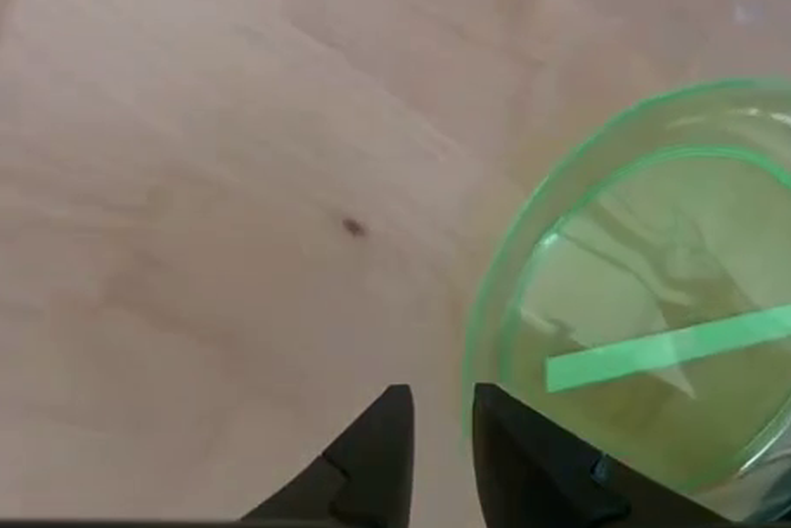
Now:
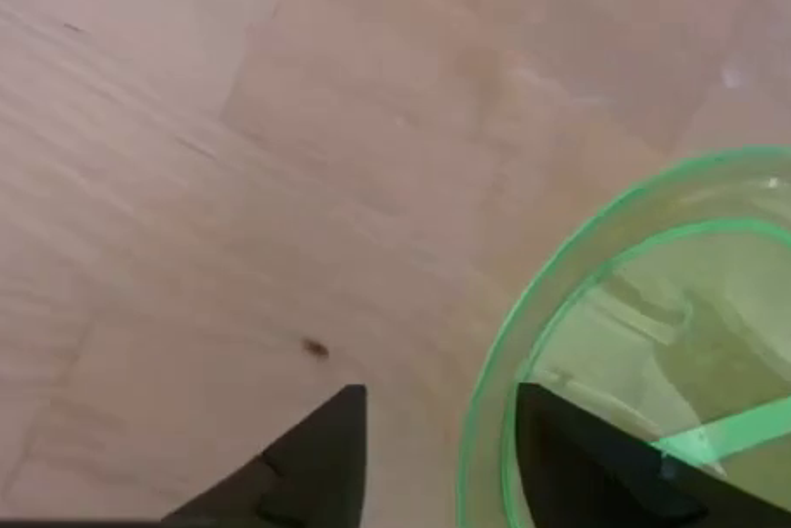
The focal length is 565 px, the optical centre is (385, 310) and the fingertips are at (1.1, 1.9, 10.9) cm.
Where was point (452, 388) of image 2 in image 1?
[467, 274]
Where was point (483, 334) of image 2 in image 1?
[497, 226]
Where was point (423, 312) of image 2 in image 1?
[446, 203]
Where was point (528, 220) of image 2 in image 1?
[544, 127]
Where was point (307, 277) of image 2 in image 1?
[350, 163]
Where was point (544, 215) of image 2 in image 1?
[558, 124]
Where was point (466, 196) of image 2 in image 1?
[493, 100]
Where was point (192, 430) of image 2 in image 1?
[245, 291]
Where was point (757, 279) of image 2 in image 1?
[731, 201]
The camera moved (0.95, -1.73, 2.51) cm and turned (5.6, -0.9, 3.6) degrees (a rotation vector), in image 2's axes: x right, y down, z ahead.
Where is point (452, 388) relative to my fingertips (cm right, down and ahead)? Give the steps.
Same point in image 1: (467, 274)
Lens distortion: small
Corrected for the turn = (467, 274) rotated by (-5.6, 0.9, -3.6) degrees = (475, 324)
Shift in y = 324 − 388 = -64 px
Pixels from centre = 324 − 310 = 14 px
Depth = (focal length × move down − pixels from centre × move ahead) / shift = (565 × (-1.73) − 14 × 2.51) / (-64) = (-977.45 − 35.14) / (-64) = -1012.59 / (-64) = 15.8 cm
Right of the camera = (x − centre x) × depth / focal length = (452 − 385) × 15.8 / 565 = 1.9 cm
Down from the camera = (y − centre y) × depth / focal length = (388 − 310) × 15.8 / 565 = 2.2 cm
From the fingertips = (right, down, depth) − fingertips = (1.9, 2.2, 15.8) − (1.1, 1.9, 10.9) = (0.8, 0.3, 4.9) cm
Between the fingers? no
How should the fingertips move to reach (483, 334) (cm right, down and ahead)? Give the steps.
Same point in image 1: (497, 226)
Lens distortion: small
Corrected for the turn = (497, 226) rotated by (-5.6, 0.9, -3.6) degrees = (501, 275)
Shift in y = 275 − 334 = -59 px
Pixels from centre = 275 − 310 = -35 px
Depth = (focal length × move down − pixels from centre × move ahead) / shift = (565 × (-1.73) − (-35) × 2.51) / (-59) = (-977.45 − (-87.85)) / (-59) = -889.6 / (-59) = 15.1 cm
Right of the camera = (x − centre x) × depth / focal length = (483 − 385) × 15.1 / 565 = 2.6 cm
Down from the camera = (y − centre y) × depth / focal length = (334 − 310) × 15.1 / 565 = 0.6 cm
From the fingertips = (right, down, depth) − fingertips = (2.6, 0.6, 15.1) − (1.1, 1.9, 10.9) = (1.5, -1.3, 4.2) cm
Between the fingers? no
